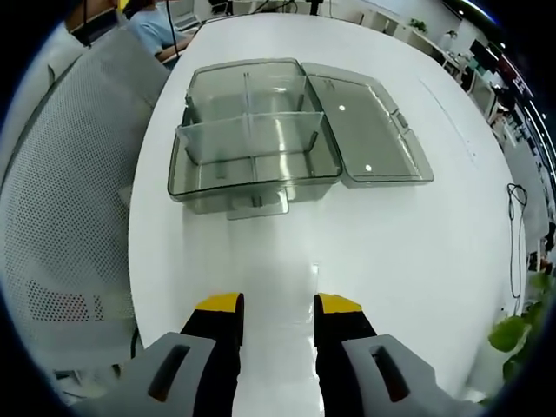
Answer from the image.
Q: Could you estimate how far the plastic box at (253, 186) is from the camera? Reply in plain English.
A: Seen from the camera, the plastic box at (253, 186) lies at a depth of 0.11 meters.
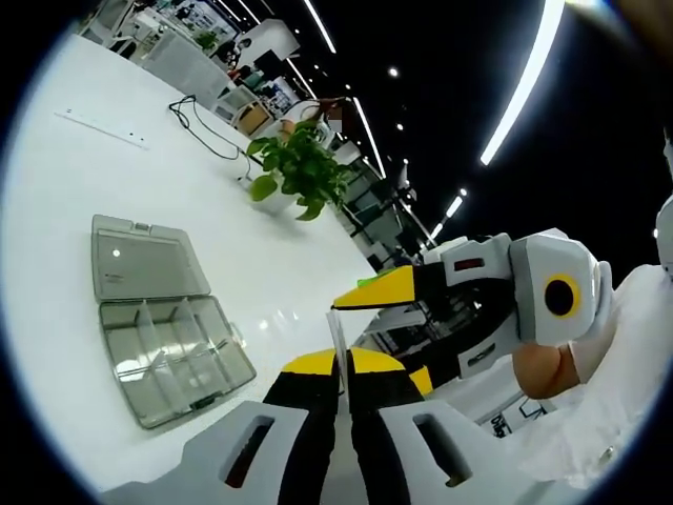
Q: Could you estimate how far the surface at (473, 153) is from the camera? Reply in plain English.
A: Seen from the camera, the surface at (473, 153) lies at a depth of 2.93 meters.
